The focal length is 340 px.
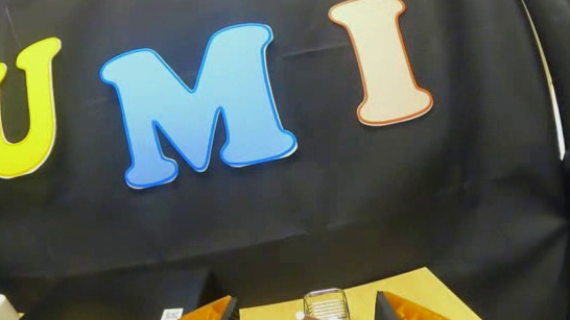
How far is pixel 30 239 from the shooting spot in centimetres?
60.5

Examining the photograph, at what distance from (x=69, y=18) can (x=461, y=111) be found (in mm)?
927

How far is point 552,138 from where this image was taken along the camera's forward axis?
0.663m

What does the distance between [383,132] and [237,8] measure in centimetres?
42.2

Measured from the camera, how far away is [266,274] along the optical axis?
66.9 centimetres

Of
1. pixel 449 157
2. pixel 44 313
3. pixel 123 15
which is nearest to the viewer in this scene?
pixel 44 313

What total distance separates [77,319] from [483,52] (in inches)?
39.93

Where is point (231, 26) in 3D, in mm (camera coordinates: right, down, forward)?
(-111, -305, 622)

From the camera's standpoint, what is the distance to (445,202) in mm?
694

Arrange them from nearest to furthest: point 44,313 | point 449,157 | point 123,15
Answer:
point 44,313
point 123,15
point 449,157

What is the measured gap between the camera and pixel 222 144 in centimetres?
63.9

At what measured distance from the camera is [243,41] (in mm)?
626

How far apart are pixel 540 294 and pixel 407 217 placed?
0.520 m

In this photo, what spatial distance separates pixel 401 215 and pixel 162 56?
0.623 m

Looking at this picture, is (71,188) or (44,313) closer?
(44,313)

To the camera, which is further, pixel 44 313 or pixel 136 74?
pixel 136 74

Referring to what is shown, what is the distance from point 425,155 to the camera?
675mm

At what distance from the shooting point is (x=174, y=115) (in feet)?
2.039

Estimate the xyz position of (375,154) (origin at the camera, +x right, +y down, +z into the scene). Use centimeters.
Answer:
(18.5, -1.2, 66.9)

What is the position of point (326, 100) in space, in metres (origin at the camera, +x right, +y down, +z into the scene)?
(0.081, -0.134, 0.654)

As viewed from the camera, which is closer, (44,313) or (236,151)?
(44,313)

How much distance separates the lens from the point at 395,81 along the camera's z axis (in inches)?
26.05

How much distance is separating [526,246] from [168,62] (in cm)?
97.0
